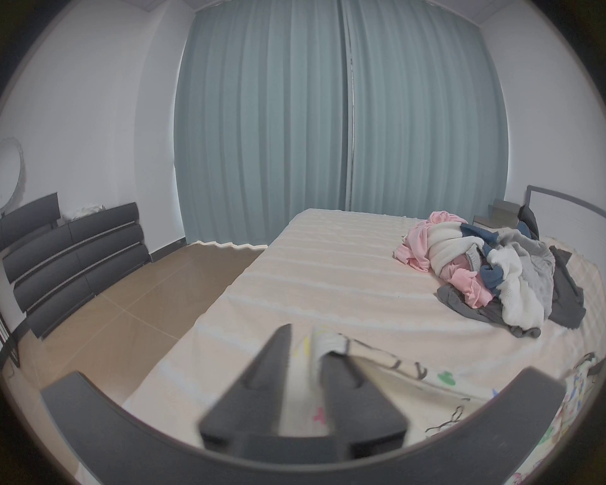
Query: Can you tell how far pixel x=202, y=255 is from the camera (centimeters)?
Result: I'd estimate 135 cm.
Query: Please tell me the depth of pixel x=341, y=110 as seen from the camera. Report lengths in centimeters.
Result: Somewhere near 97 cm.
Query: how far is it pixel x=308, y=282 to pixel x=254, y=200
Report lengths in centimeters.
Result: Roughly 121 cm.
Query: Any idea how far pixel x=252, y=310 is from pixel x=202, y=255 (centimeters)?
Result: 140 cm or so.
